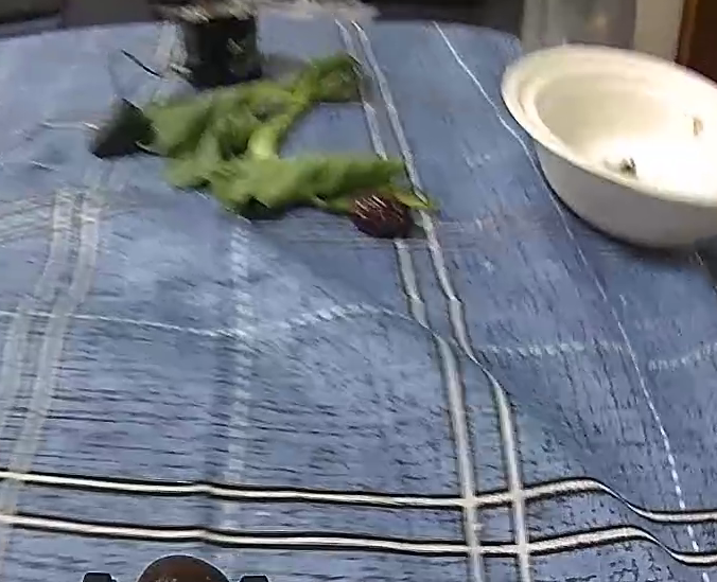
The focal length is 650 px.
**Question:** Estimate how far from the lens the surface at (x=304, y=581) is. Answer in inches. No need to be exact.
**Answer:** approx. 6 inches

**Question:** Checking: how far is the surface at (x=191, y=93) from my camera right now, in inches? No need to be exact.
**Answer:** approx. 17 inches

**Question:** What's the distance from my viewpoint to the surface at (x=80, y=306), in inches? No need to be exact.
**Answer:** approx. 9 inches

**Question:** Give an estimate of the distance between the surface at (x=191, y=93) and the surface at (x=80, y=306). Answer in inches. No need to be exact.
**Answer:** approx. 9 inches

